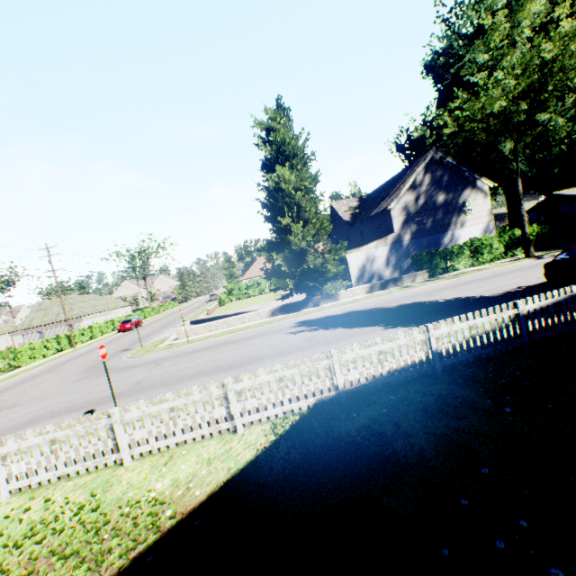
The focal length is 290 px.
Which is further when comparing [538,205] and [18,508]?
[538,205]

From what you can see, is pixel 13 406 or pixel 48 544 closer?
pixel 48 544

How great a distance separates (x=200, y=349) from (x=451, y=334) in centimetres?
1341

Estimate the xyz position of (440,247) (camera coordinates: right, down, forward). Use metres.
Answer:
(14.53, -3.90, 27.44)

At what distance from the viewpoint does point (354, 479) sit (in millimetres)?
4469

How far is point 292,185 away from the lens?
20.2m

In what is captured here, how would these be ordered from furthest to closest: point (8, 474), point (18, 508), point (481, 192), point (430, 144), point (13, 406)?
point (430, 144) → point (481, 192) → point (13, 406) → point (8, 474) → point (18, 508)

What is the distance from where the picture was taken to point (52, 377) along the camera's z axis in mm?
18312

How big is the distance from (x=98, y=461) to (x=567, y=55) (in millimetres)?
30271

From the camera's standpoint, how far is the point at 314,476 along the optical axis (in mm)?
4711

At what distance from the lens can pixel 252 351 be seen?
13578 mm

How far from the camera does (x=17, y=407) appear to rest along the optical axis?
1312 centimetres

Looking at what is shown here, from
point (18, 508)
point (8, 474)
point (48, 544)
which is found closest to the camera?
point (48, 544)

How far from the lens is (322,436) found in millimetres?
5715

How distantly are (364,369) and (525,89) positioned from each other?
21.9 meters

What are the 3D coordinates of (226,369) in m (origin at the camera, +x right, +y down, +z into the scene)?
(-2.51, 3.31, 11.70)

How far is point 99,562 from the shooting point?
156 inches

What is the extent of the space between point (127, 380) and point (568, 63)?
31.7 m

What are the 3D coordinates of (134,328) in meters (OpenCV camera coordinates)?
(-21.18, 5.65, 39.75)

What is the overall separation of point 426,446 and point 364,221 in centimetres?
3040

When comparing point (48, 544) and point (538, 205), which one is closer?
point (48, 544)

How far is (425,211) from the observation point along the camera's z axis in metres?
27.1

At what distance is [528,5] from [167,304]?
73137mm
